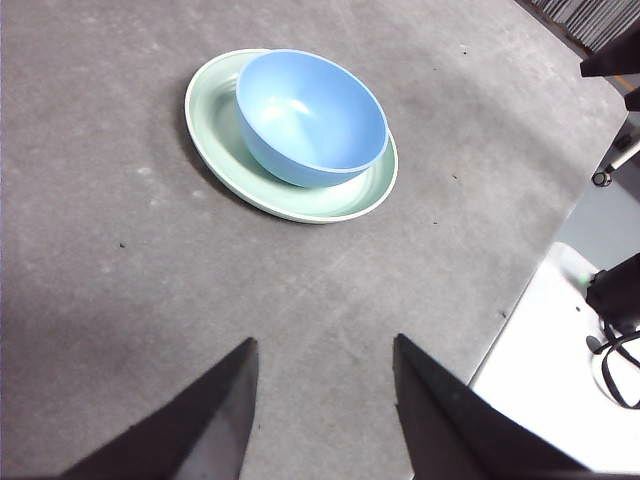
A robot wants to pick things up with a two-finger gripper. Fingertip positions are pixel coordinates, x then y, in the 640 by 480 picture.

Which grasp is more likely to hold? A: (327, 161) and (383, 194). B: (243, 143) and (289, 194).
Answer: A

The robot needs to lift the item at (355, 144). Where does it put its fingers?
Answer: [[310, 134], [389, 150]]

